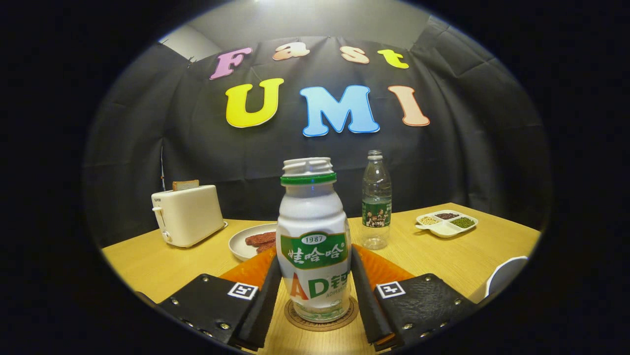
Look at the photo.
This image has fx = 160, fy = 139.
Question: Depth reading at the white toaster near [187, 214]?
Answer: ~282 millimeters

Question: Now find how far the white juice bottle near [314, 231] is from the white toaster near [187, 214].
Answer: ~370 millimeters

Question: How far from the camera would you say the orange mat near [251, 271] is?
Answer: ~88 millimeters

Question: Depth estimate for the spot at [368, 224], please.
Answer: ~266 millimeters

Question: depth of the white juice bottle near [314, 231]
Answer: ~94 millimeters

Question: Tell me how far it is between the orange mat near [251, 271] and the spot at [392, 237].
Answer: ~307 millimeters

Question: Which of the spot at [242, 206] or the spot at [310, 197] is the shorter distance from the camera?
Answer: the spot at [310, 197]

